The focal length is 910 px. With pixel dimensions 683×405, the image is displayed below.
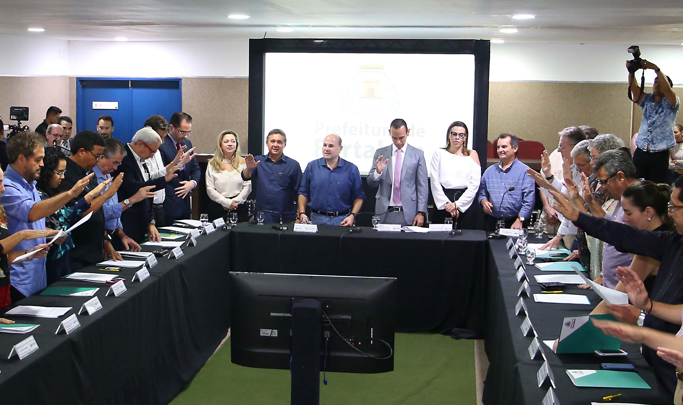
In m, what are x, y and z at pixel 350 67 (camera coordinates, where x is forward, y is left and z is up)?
(8.85, -0.08, 1.30)

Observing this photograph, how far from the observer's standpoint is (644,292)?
3.05m

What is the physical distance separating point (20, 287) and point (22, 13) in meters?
4.19

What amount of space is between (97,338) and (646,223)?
2.27 meters

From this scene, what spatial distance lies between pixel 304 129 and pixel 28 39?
504cm

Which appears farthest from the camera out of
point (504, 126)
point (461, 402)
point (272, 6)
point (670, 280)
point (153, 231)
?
point (504, 126)

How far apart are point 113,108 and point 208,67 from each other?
1574 millimetres

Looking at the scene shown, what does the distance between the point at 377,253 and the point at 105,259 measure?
77.9 inches

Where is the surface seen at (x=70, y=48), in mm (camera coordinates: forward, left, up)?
(13050, 3951, 2245)

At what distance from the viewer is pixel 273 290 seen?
366cm

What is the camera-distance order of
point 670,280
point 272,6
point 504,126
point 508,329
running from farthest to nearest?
1. point 504,126
2. point 272,6
3. point 508,329
4. point 670,280

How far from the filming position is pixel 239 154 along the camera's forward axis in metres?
7.63

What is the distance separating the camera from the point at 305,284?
3.67 metres

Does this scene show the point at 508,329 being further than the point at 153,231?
No

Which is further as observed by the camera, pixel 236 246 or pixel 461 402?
pixel 236 246

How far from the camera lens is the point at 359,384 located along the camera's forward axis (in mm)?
5110

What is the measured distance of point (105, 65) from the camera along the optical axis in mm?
13046

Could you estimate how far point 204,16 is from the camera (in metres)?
8.13

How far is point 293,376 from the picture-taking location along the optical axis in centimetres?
398

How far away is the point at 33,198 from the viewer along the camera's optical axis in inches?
175

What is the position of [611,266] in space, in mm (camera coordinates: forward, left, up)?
(4224, -1229, -295)

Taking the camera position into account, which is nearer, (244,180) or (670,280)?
(670,280)

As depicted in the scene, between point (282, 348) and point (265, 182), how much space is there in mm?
3392
